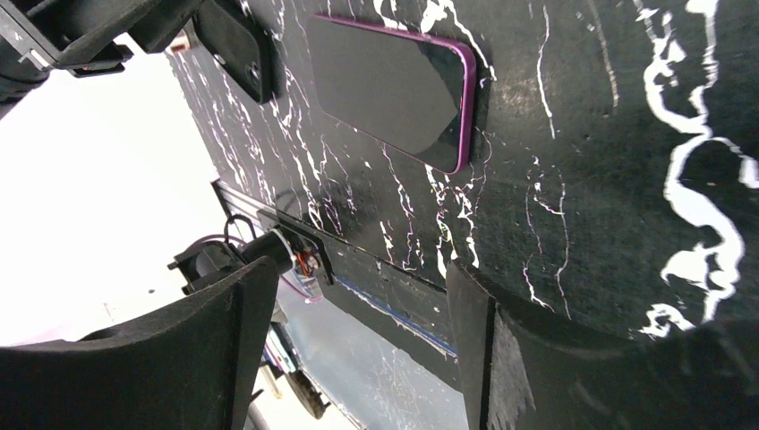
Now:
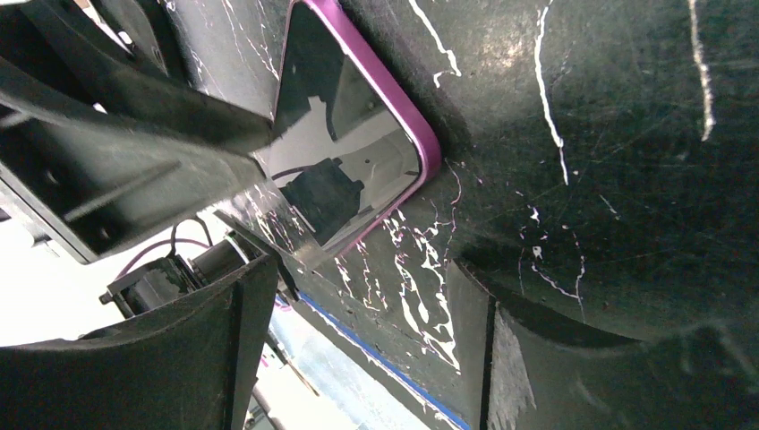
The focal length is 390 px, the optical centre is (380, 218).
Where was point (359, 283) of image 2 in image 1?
[401, 247]
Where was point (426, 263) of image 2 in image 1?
[461, 214]
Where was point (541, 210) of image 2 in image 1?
[540, 157]
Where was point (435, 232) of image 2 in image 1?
[471, 186]
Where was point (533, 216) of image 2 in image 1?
[535, 162]
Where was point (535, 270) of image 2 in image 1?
[536, 200]
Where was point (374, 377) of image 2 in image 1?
[399, 345]
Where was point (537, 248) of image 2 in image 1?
[537, 184]
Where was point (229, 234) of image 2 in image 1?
[274, 227]
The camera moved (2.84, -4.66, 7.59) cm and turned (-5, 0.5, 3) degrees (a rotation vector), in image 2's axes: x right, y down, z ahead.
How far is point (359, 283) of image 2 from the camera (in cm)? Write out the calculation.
Same point in image 1: (401, 247)
Lens distortion: small
With the camera's turn undone = (401, 247) rotated by (5, -0.5, -3) degrees = (398, 212)
Disparity in y = 212 - 283 = -71 px
Pixels from centre = 212 - 218 = -6 px
Depth = (focal length * move down - pixels from centre * move ahead) / disparity = (390 * (-4.66) - (-6) * 7.59) / (-71) = (-1817.4 - (-45.54)) / (-71) = -1771.86 / (-71) = 25.0 cm
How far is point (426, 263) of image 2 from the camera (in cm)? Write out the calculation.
Same point in image 1: (461, 214)
Lens distortion: small
With the camera's turn undone = (461, 214) rotated by (5, -0.5, -3) degrees = (457, 176)
Disparity in y = 176 - 263 = -87 px
Pixels from centre = 176 - 218 = -42 px
Depth = (focal length * move down - pixels from centre * move ahead) / disparity = (390 * (-4.66) - (-42) * 7.59) / (-87) = (-1817.4 - (-318.78)) / (-87) = -1498.62 / (-87) = 17.2 cm
